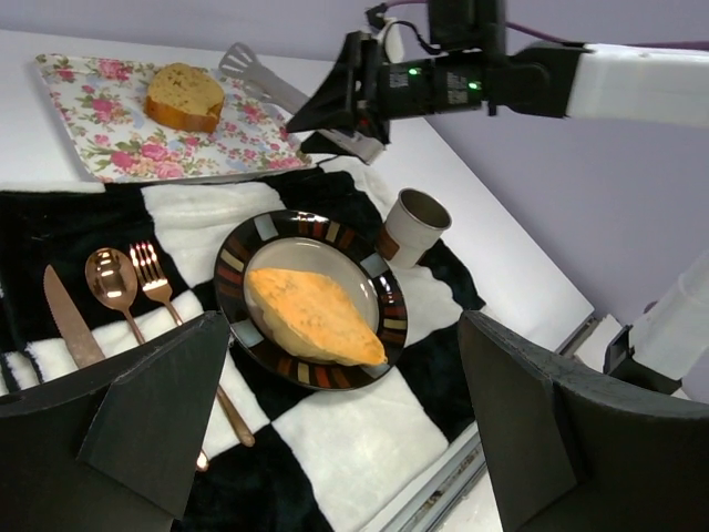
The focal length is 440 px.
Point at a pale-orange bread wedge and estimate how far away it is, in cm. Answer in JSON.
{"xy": [311, 315], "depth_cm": 40.5}
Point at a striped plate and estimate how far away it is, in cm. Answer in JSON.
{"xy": [279, 238], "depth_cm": 49.3}
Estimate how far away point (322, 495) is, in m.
0.358
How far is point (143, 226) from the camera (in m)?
0.425
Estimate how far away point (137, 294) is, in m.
0.388
